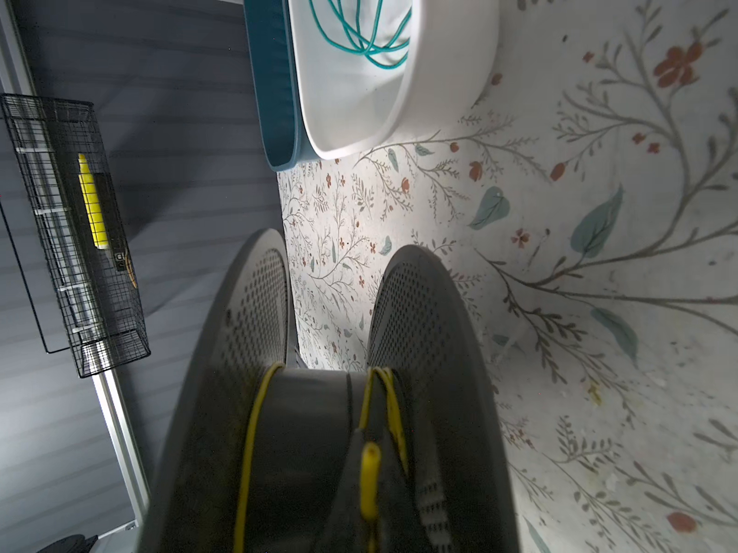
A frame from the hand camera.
i need the depth for pixel 29,501
A) 60.5cm B) 27.8cm
-> A
depth of pixel 631,258
A) 52.6cm B) 13.0cm C) 20.7cm D) 33.0cm
-> B
What depth would a depth sensor at the camera report for pixel 409,93?
A) 13.9cm B) 21.6cm
-> A
depth of pixel 524,142
A) 16.1cm B) 68.6cm C) 33.3cm
-> A
Estimate the true distance between pixel 29,501 and pixel 631,258.
A) 177.9cm B) 98.1cm
-> B
Looking at this photo, is pixel 580,432 farther from the camera than pixel 120,261?
A) Yes B) No
-> B
Given 30cm, is pixel 687,397 nearer the camera than that?
A) Yes B) No
-> A
